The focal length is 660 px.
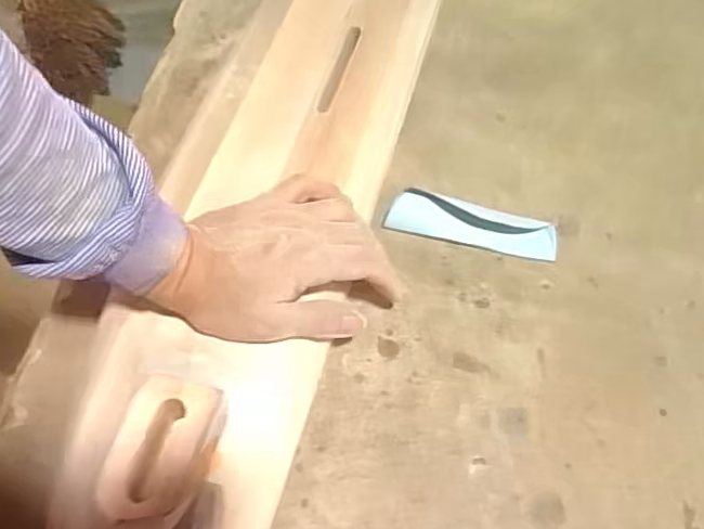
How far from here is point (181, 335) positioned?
0.378 m

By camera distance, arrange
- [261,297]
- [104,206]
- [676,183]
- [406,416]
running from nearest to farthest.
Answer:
1. [104,206]
2. [261,297]
3. [406,416]
4. [676,183]

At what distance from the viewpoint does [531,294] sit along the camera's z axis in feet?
1.423

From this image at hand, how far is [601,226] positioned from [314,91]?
0.746 feet

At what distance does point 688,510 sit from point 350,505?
0.188 meters

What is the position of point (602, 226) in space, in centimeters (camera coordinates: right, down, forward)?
(17.7, -2.7, 46.2)

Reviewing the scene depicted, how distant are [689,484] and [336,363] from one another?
0.214 metres

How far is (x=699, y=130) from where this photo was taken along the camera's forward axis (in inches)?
19.91

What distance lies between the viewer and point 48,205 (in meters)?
0.289

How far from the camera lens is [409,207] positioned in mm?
457

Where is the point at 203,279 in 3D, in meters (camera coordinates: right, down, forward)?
(-0.080, 0.008, 0.353)

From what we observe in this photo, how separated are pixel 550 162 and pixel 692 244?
11.4cm

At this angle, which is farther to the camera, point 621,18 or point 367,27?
point 621,18

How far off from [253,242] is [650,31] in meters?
0.416

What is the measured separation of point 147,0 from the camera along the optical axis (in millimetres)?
1794

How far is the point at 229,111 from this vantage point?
0.470m

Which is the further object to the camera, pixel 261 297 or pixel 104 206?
pixel 261 297

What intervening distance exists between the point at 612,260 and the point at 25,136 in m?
0.364

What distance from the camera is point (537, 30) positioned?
57.6 centimetres

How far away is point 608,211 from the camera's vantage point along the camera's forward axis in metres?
0.468

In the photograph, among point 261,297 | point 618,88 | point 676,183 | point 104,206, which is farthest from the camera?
point 618,88

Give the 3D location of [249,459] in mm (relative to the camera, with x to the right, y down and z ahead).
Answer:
(-54, 102, 343)

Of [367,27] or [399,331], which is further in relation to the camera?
[367,27]
